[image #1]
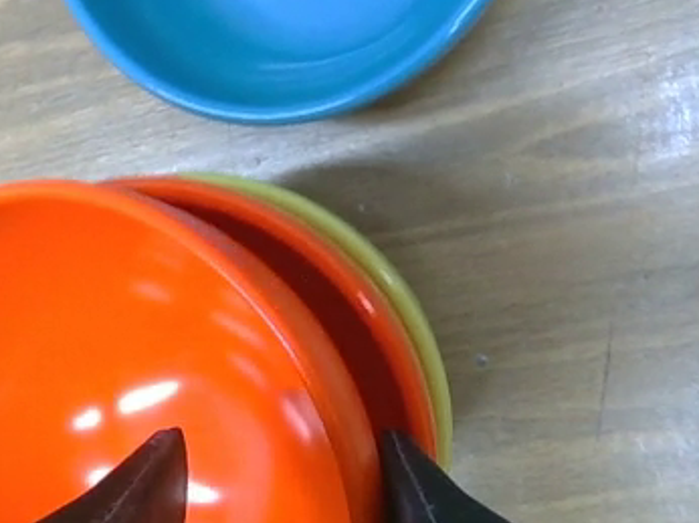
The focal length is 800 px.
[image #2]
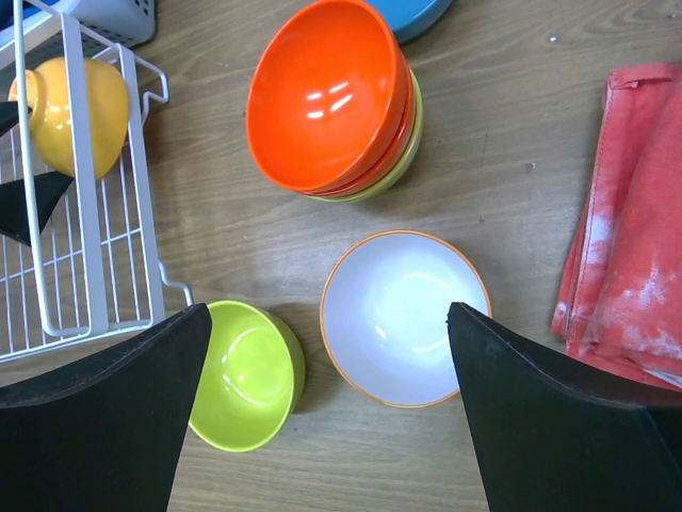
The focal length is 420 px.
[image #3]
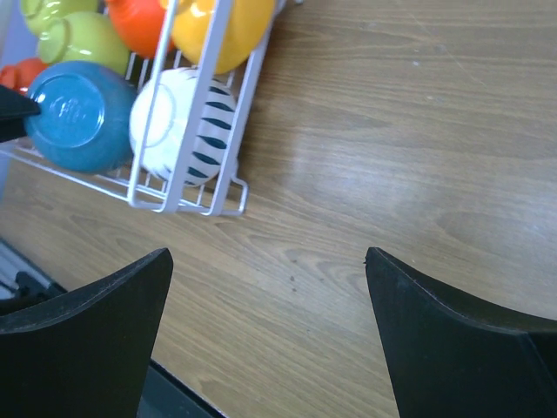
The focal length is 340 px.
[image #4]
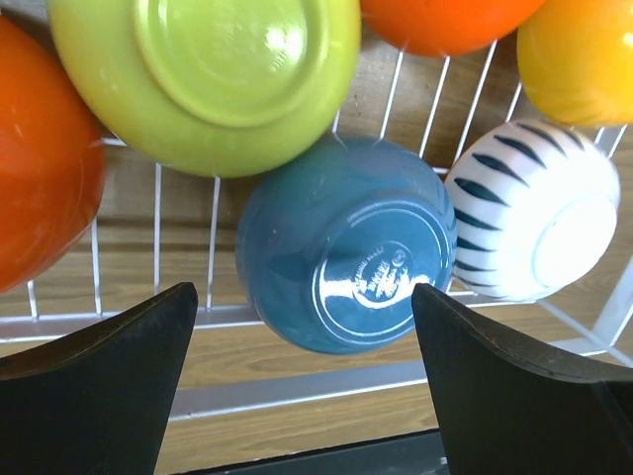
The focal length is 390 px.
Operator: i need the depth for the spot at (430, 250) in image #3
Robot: 26.6 cm
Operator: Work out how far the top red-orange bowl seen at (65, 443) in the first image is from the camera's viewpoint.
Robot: 17.8 cm
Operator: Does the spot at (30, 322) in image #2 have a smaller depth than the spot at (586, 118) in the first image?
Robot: nope
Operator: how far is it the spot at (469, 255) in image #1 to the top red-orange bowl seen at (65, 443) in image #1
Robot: 11.5 cm
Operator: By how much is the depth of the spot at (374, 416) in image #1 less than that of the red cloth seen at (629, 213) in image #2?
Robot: 6.5 cm
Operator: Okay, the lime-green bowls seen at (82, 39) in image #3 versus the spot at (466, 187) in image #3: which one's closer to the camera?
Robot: the spot at (466, 187) in image #3
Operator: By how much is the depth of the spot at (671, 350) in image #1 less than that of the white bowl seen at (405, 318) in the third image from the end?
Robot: 10.0 cm
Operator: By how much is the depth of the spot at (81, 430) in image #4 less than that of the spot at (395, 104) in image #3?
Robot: 20.8 cm
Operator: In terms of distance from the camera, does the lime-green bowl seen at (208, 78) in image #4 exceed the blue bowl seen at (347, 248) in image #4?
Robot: nope
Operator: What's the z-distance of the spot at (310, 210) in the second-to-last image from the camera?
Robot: 32.0 cm
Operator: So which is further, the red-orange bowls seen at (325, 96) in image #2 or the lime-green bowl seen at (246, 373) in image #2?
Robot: the lime-green bowl
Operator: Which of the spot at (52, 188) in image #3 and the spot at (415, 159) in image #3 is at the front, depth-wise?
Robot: the spot at (415, 159) in image #3
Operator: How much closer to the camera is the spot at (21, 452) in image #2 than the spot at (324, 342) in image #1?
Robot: 6.6 cm
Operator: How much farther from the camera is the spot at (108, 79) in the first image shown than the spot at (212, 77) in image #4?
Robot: 13.2 cm
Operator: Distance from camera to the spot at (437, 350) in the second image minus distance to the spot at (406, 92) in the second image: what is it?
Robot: 6.3 cm
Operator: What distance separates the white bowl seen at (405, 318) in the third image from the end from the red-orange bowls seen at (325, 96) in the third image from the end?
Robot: 16.3 cm
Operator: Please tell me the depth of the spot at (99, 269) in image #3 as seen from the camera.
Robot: 47.3 cm
